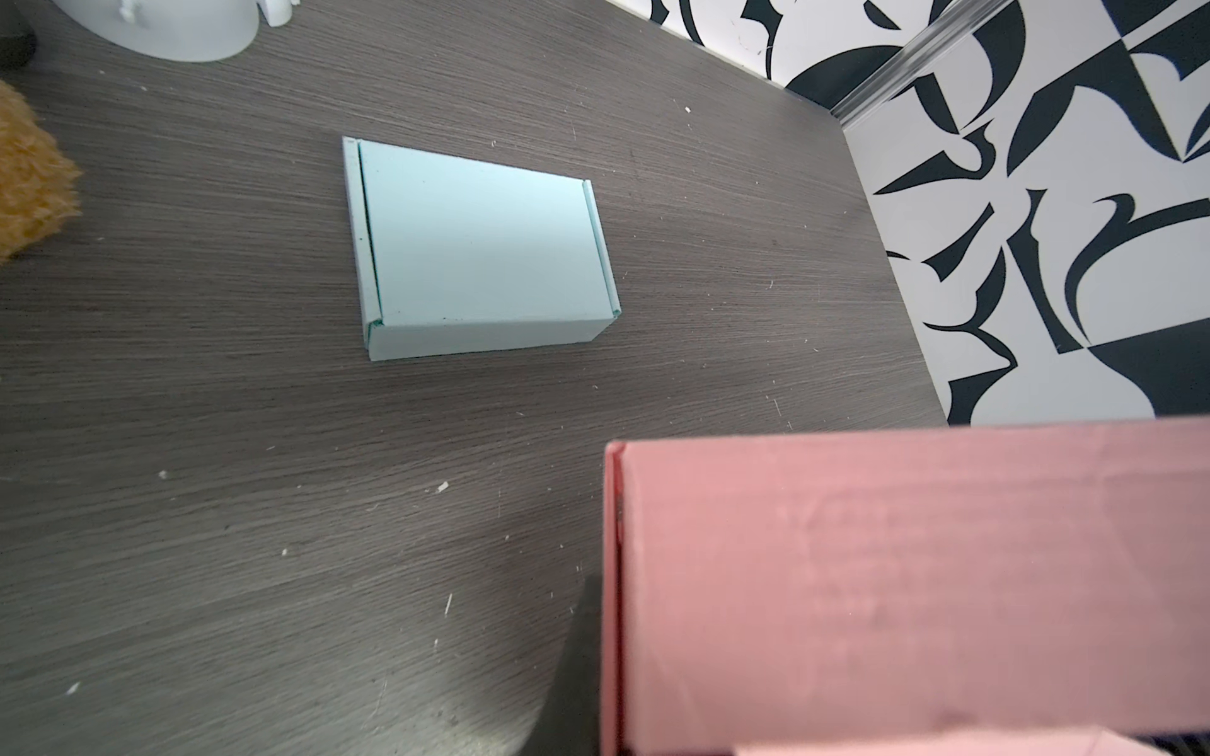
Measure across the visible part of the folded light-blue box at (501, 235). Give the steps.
True size ≈ 15.6 cm
Edges: (354, 249), (602, 227)
Apparent size = sqrt((602 - 354)^2 + (249 - 227)^2) = 249 px
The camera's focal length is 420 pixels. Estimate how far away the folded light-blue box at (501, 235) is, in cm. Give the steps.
Distance = focal length * true size / apparent size = 420 * 15.6 / 249 = 26.3 cm
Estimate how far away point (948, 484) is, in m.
0.069
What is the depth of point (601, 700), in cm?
6.0
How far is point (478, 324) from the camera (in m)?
0.240
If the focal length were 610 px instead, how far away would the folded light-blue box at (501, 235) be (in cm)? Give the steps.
Distance = focal length * true size / apparent size = 610 * 15.6 / 249 = 38.2 cm
